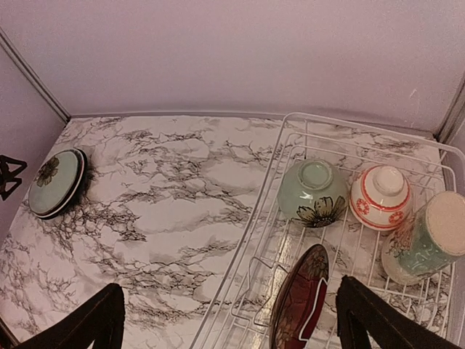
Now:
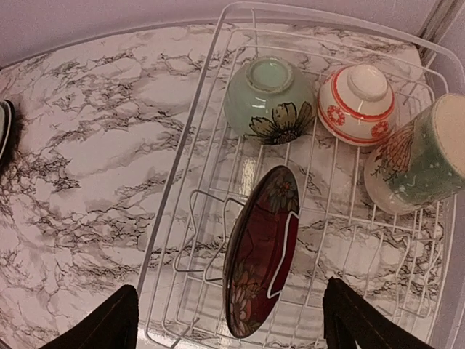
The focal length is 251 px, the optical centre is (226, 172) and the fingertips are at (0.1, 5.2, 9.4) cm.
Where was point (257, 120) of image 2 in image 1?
[303, 208]
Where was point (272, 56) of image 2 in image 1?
[318, 158]
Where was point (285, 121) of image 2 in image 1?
[323, 211]
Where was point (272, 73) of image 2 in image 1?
[317, 173]
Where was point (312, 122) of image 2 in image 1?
[344, 211]
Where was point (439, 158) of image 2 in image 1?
[429, 240]
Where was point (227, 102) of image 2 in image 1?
[280, 191]
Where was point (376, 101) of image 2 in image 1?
[394, 196]
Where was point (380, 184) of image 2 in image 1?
[392, 260]
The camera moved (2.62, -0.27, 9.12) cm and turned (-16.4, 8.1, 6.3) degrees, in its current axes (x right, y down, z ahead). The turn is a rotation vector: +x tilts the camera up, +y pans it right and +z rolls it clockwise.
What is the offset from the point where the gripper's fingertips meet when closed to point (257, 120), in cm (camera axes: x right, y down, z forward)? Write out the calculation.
In image 1: (303, 208)
Lens distortion: small
Corrected for the turn = (303, 208) rotated by (16.4, -8.1, -6.3) degrees = (265, 129)
Parallax in y = 129 - 120 = 9 px, too small to triangulate
Depth ≈ 27.0 cm
Right of the camera ≈ 3.4 cm
Down from the camera ≈ -5.8 cm
From the fingertips = (right, down, depth) - fingertips = (3.4, -5.8, 27.0) - (0.1, 5.2, 9.4) = (3.3, -11.0, 17.6) cm
Between the fingers? no
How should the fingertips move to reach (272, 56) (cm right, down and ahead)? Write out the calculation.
In image 1: (318, 158)
Lens distortion: too large to triangulate
Depth ≈ 25.9 cm
Right of the camera ≈ 5.2 cm
Down from the camera ≈ -13.1 cm
From the fingertips = (right, down, depth) - fingertips = (5.2, -13.1, 25.9) - (0.1, 5.2, 9.4) = (5.1, -18.3, 16.5) cm
Between the fingers? no
